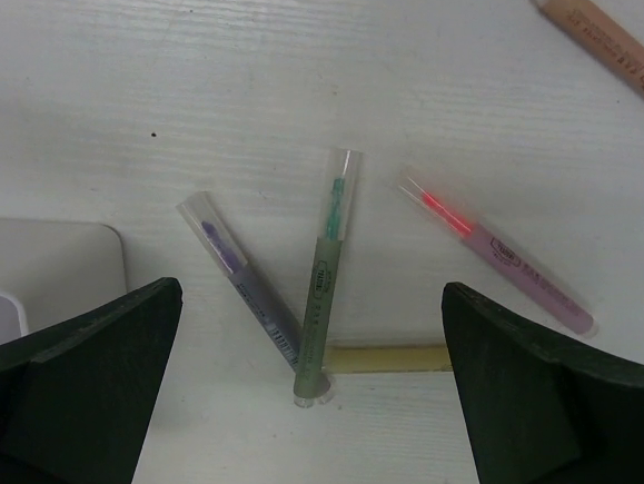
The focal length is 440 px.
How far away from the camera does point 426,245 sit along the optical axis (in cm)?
19.4

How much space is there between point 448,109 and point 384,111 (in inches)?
1.03

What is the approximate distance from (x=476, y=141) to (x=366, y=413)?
144 mm

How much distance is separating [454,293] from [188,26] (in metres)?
0.141

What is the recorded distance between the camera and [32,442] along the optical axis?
0.252ft

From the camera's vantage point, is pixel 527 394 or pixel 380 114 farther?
pixel 380 114

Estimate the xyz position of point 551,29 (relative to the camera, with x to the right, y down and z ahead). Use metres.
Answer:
(0.089, -0.082, 0.165)

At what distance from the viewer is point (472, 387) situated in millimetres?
120

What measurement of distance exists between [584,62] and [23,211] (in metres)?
0.246

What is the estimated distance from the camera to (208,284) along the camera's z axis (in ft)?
0.666

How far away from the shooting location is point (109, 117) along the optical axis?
18.0 cm

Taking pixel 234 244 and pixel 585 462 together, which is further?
pixel 234 244

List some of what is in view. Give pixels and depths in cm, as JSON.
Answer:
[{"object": "yellow pen", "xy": [390, 357], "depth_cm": 21.0}, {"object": "white box", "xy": [51, 262], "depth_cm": 15.3}, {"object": "grey-green pen", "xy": [322, 294], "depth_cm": 19.5}, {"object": "purple pen", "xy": [238, 277], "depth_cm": 19.8}, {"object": "pink-tipped pen", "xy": [496, 257], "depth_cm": 19.2}]

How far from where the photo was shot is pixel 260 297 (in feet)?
0.657

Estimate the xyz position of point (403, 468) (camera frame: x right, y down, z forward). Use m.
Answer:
(0.044, 0.124, 0.235)

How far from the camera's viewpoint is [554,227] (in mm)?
190

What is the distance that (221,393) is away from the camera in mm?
222

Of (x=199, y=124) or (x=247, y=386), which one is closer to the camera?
(x=199, y=124)
